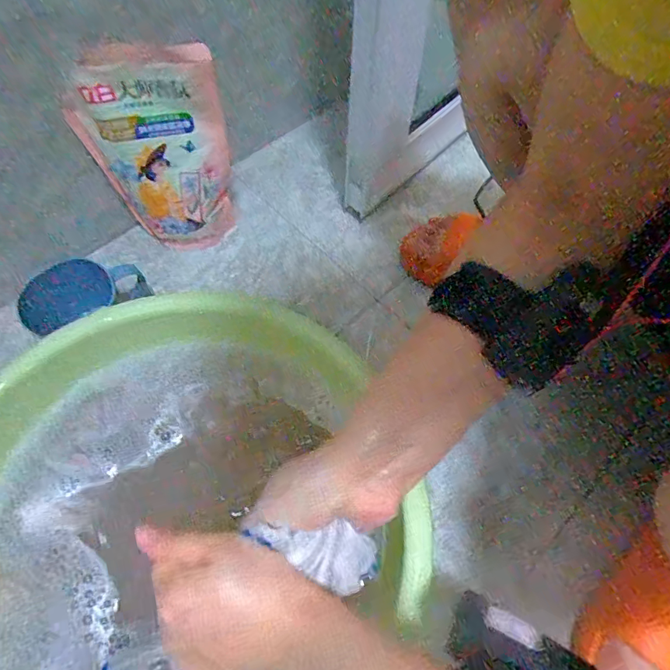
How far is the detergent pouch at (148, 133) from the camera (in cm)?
48.0
